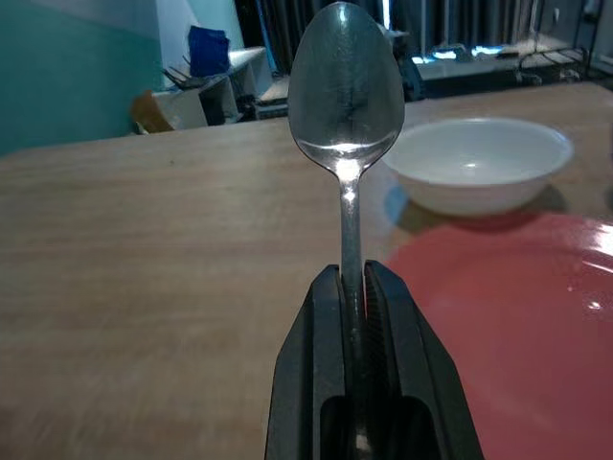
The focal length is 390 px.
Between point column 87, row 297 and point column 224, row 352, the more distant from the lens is point column 87, row 297.
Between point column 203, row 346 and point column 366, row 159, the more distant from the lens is point column 203, row 346.
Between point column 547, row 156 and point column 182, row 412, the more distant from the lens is point column 547, row 156.
